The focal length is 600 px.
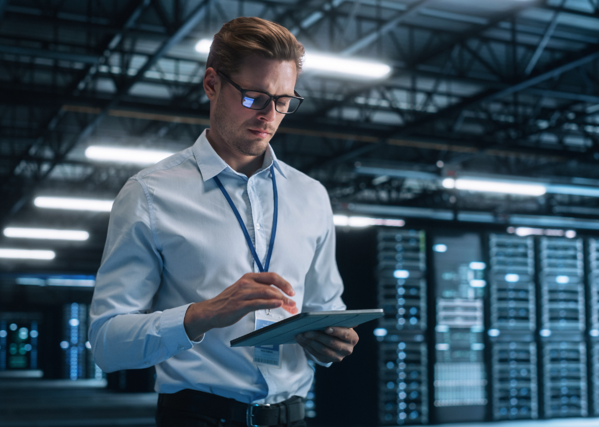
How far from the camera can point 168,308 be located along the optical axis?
1.26 meters

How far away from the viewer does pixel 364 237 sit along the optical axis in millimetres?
6570

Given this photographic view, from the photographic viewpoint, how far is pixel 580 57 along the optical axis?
866 cm

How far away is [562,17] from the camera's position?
898cm

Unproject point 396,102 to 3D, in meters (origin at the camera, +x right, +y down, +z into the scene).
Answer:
(2.03, -2.32, 12.48)

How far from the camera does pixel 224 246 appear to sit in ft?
4.06

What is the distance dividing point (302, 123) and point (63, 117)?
16.7ft

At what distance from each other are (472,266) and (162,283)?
243 inches

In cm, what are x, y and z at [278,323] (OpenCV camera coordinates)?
(-4, 19, 102)

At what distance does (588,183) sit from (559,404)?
8.38m

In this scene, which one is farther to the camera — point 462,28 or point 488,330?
point 462,28

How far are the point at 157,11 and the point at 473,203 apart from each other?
50.8ft

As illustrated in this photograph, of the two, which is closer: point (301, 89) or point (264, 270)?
point (264, 270)

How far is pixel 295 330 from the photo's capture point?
1113mm

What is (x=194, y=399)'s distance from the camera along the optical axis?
3.98 ft

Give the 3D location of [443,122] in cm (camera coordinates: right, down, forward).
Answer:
(348, -220, 1443)

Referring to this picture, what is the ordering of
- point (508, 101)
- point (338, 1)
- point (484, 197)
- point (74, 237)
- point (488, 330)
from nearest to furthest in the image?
point (488, 330) < point (338, 1) < point (508, 101) < point (74, 237) < point (484, 197)

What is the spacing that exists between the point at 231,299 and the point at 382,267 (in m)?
5.65

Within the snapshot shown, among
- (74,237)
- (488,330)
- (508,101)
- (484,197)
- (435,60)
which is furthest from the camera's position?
(484,197)

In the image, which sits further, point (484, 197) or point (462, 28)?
point (484, 197)

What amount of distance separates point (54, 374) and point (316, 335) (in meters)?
23.5

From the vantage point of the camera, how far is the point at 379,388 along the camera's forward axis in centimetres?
628

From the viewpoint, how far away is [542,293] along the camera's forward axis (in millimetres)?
7297
